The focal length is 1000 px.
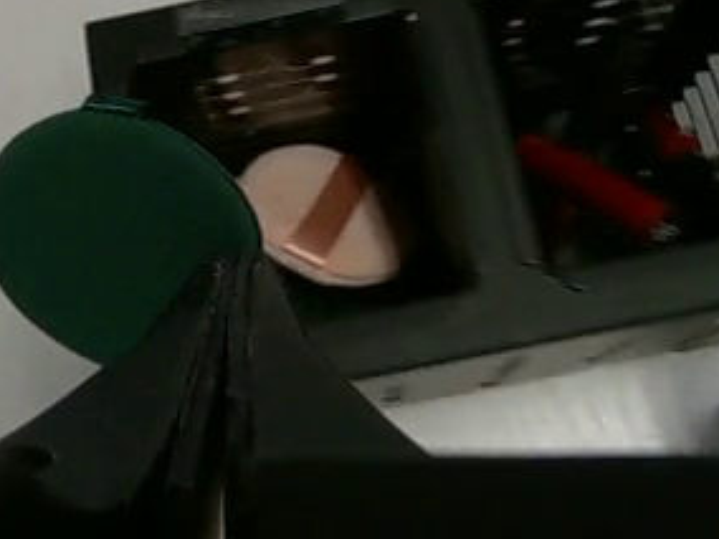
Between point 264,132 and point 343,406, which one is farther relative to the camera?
point 264,132

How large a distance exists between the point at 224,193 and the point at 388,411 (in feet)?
0.746

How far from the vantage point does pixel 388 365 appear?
23.8cm

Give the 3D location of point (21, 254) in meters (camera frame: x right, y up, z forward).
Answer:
(-0.056, 0.002, 0.160)

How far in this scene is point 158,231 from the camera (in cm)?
15.2

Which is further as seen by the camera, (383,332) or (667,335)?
(667,335)

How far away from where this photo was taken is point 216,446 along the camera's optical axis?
8.8 centimetres

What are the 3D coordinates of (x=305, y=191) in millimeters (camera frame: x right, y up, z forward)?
(-18, 25, 316)

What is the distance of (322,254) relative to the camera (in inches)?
11.87

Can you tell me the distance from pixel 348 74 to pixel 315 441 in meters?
0.216

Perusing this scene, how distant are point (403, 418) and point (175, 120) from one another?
141 millimetres

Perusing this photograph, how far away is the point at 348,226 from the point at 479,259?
0.076 metres

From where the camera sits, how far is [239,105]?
0.292 meters

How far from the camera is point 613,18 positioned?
11.27 inches

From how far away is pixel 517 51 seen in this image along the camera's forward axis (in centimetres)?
28.9

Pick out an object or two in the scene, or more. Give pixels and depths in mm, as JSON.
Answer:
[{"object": "black open-frame holder", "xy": [482, 317], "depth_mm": 239}, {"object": "dark green disc", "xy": [115, 226], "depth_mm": 154}]

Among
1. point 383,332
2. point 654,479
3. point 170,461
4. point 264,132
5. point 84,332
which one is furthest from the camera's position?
point 264,132

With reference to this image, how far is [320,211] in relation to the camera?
0.311 meters
